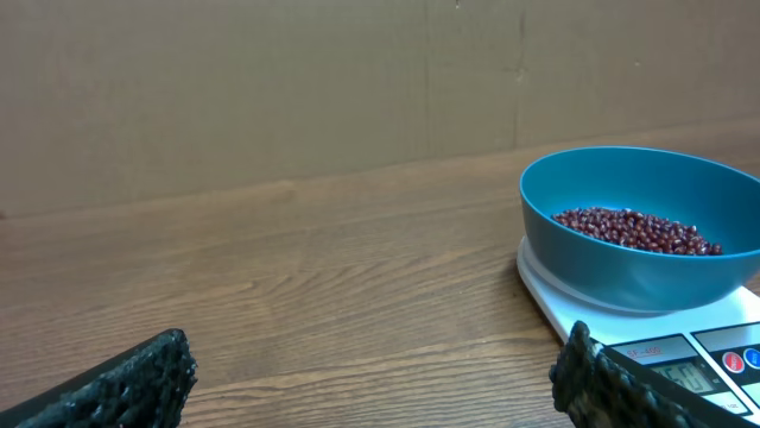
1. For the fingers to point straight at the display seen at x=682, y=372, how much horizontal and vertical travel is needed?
7.6 in right, 5.0 in down
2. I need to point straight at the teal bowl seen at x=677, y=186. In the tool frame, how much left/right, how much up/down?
10.0 in right, 1.9 in down
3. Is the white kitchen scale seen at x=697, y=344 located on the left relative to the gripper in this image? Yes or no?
No
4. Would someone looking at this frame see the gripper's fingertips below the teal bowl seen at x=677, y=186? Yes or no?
Yes
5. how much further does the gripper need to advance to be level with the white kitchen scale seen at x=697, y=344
4.9 in
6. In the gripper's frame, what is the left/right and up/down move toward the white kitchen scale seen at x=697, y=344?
8.5 in right, 4.7 in down
